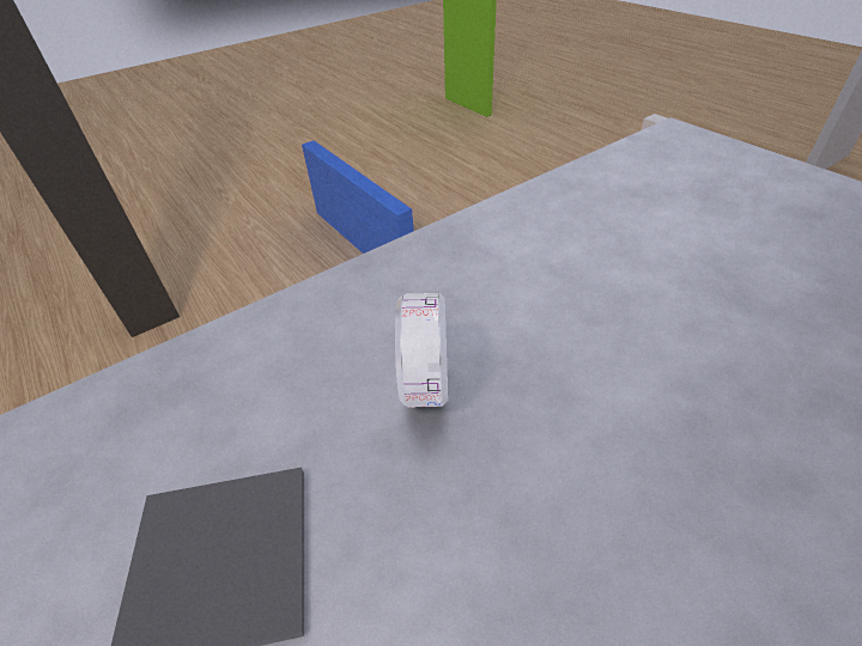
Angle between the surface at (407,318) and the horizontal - 13 degrees
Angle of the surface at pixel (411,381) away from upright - 16 degrees
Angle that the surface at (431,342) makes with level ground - 37 degrees
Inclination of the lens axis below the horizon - 44 degrees
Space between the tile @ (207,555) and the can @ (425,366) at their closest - 8.3 cm
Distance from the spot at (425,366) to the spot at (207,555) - 17.9 cm
